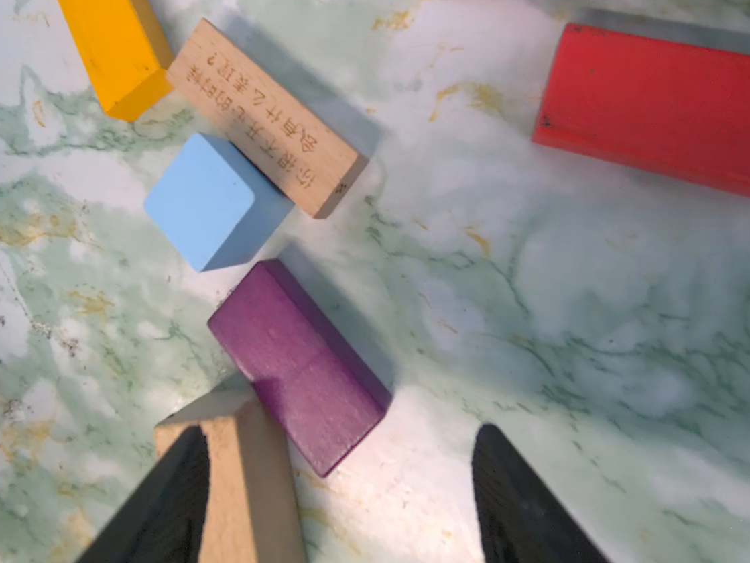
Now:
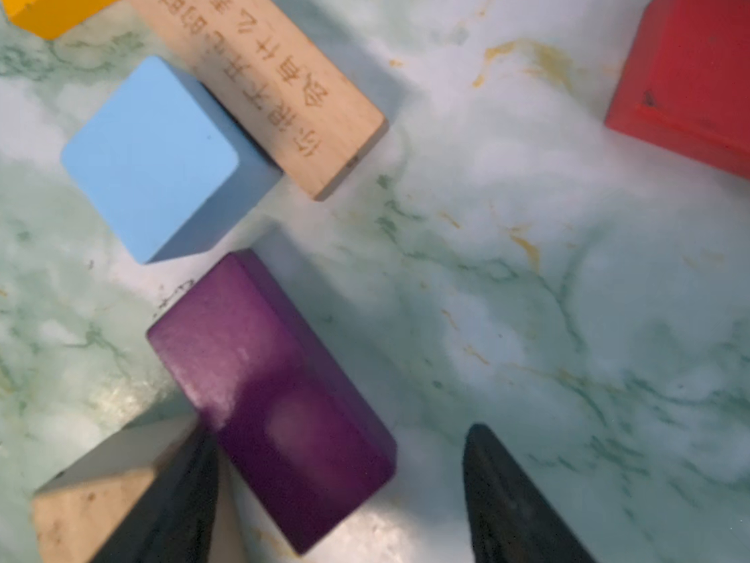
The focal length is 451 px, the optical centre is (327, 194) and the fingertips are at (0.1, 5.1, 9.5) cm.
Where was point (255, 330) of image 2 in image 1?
[280, 316]
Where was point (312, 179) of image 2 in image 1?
[311, 204]
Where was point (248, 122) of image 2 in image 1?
[265, 167]
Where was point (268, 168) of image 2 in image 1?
[282, 198]
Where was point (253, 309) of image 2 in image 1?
[277, 301]
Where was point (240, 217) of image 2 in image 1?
[268, 236]
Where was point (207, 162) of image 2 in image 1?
[234, 200]
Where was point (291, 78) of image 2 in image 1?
[291, 133]
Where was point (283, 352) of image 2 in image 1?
[301, 331]
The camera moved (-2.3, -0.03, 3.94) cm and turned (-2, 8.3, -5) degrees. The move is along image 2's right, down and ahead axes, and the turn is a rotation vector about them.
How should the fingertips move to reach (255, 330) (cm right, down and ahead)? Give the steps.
Match in image 1: (280, 316)
Lens distortion: small
With the camera's turn undone = (280, 316) rotated by (2, -8.3, 5) degrees = (203, 295)
Disparity in x = 203 − 255 = -52 px
Pixels from centre = 203 − 327 = -124 px
Depth = (focal length × move right − pixels from centre × move ahead) ÷ disparity = (451 × (-2.3) − (-124) × 3.94) ÷ (-52) = (-1037.3 − (-488.56)) ÷ (-52) = -548.74 ÷ (-52) = 10.6 cm
Right of the camera ≈ -1.7 cm
Down from the camera ≈ 3.0 cm
From the fingertips = (right, down, depth) − fingertips = (-1.7, 3.0, 10.6) − (0.1, 5.1, 9.5) = (-1.8, -2.1, 1.1) cm
Between the fingers? no
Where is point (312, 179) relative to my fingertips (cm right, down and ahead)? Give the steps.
Match in image 1: (311, 204)
Lens distortion: small
With the camera's turn undone = (311, 204) rotated by (2, -8.3, 5) degrees = (245, 184)
Disparity in x = 245 − 312 = -67 px
Pixels from centre = 245 − 327 = -82 px
Depth = (focal length × move right − pixels from centre × move ahead) ÷ disparity = (451 × (-2.3) − (-82) × 3.94) ÷ (-67) = (-1037.3 − (-323.08)) ÷ (-67) = -714.22 ÷ (-67) = 10.7 cm
Right of the camera = (x − centre x) × depth ÷ focal length = (312 − 327) × 10.7 ÷ 451 = -0.4 cm
Down from the camera = (y − centre y) × depth ÷ focal length = (179 − 194) × 10.7 ÷ 451 = -0.4 cm
From the fingertips = (right, down, depth) − fingertips = (-0.4, -0.4, 10.7) − (0.1, 5.1, 9.5) = (-0.5, -5.5, 1.2) cm
Between the fingers? no
